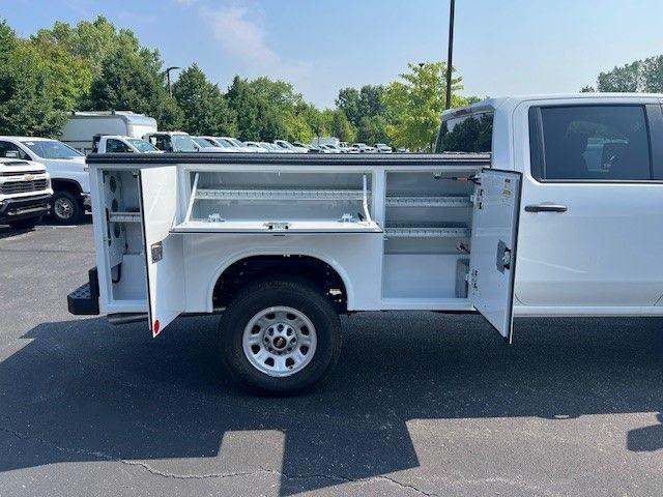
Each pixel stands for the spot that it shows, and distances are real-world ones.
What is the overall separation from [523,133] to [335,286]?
5.93 ft

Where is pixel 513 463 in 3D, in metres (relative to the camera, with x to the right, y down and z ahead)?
(1.10, 1.30, 3.08)

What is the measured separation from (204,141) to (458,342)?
22782mm

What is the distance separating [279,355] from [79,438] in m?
1.41

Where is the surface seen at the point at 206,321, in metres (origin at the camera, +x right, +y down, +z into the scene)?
(-1.33, 0.78, 5.44)

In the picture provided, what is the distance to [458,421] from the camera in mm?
3541

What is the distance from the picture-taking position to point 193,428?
3.45 m

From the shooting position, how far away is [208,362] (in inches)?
176

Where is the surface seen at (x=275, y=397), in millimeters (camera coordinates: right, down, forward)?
(-421, 1108, 3805)

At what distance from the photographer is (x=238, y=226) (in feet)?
11.5

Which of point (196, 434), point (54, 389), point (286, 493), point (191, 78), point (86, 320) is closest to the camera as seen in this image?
point (286, 493)

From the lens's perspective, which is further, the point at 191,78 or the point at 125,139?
the point at 191,78

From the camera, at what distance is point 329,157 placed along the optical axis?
362cm

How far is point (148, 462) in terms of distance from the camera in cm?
309

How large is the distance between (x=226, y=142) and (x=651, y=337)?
26.4 m

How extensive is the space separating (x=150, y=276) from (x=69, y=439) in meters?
1.22

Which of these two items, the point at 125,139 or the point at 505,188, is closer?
the point at 505,188

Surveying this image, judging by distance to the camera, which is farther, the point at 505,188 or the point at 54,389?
the point at 54,389

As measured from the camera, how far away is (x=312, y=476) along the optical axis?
2955mm

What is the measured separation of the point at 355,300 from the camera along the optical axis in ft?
12.3

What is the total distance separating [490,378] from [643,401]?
3.59 ft

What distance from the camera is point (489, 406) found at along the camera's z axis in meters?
3.75

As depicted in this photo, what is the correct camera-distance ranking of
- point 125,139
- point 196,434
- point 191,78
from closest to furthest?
point 196,434 < point 125,139 < point 191,78
